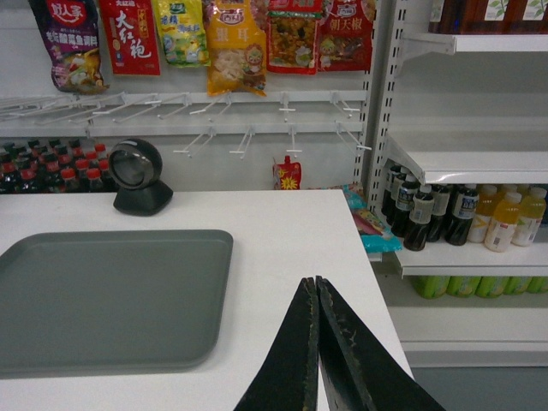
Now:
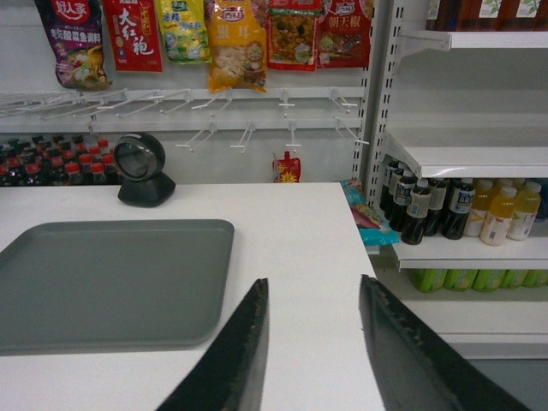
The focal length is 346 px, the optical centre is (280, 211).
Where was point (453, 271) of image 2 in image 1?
[456, 278]
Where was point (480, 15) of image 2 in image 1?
[486, 18]
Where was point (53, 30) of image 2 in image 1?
[49, 33]
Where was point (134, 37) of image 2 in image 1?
[132, 40]
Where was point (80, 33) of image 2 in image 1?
[76, 36]
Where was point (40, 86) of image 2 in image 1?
[36, 89]
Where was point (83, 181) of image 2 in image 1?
[79, 187]
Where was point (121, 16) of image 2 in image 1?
[118, 19]
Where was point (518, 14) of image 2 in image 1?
[525, 17]
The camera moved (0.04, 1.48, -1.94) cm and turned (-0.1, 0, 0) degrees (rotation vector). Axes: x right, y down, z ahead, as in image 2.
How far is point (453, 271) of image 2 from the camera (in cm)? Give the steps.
In image 1: (456, 278)
Lens distortion: small
Without the rotation = (456, 278) rotated by (0.1, 0, 0) degrees = (456, 277)
Shift in y = 277 - 271 = 6 px, too small to triangulate
Estimated depth ≈ 120.2 cm
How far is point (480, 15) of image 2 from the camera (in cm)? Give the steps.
In image 1: (486, 18)
Lens distortion: small
Without the rotation = (486, 18) rotated by (0.1, 0, 0) degrees = (486, 17)
Shift in x = 486 - 480 = 6 px, too small to triangulate
Estimated depth ≈ 79.6 cm
